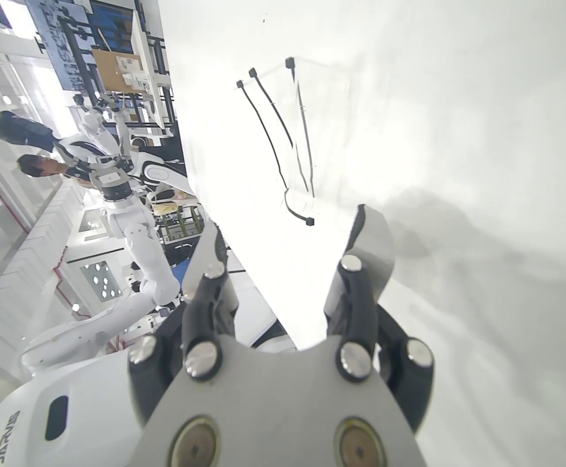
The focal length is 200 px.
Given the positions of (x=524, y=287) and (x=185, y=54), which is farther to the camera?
(x=185, y=54)

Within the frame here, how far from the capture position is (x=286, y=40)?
157mm

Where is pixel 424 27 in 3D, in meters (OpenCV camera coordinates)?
(0.054, -0.082, 0.084)

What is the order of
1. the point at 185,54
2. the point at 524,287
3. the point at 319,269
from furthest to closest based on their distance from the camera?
the point at 185,54, the point at 319,269, the point at 524,287

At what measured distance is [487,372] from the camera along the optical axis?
3.79 inches

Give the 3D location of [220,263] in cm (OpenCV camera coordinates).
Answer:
(-3.6, 2.1, 9.3)

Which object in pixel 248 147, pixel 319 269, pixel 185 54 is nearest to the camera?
pixel 319 269

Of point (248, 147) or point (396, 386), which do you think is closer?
point (396, 386)

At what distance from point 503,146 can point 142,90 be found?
6.899ft

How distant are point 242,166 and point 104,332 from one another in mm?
688

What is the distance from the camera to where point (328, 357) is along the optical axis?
0.194ft

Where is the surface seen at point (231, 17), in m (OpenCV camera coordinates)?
(-0.071, -0.221, 0.216)

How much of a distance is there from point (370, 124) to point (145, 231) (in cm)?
69.5

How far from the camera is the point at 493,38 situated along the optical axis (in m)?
0.07

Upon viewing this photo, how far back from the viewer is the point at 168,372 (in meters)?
0.07

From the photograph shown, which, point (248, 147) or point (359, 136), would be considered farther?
point (248, 147)

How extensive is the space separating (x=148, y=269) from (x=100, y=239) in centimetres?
482.5

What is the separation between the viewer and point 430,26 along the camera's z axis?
0.08 meters

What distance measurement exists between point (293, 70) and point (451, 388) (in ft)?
0.79

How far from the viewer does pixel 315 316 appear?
0.714 ft

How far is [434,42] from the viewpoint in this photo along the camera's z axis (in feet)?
0.27

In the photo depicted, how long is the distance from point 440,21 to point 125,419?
661 mm

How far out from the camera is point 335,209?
0.16 metres
